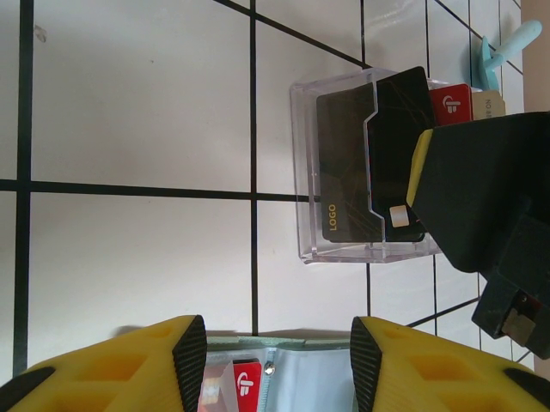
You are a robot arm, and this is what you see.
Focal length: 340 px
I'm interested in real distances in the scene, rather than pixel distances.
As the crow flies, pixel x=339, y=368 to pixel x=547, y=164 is 16 cm.
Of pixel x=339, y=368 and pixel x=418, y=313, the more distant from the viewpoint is pixel x=418, y=313.
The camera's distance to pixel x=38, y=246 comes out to 12 cm.
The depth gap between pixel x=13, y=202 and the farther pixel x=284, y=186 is 8 cm.
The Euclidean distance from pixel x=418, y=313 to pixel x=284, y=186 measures 18 cm.
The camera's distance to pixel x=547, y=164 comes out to 10 cm.
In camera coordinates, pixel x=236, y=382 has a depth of 16 cm.
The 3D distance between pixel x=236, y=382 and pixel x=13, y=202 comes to 12 cm.
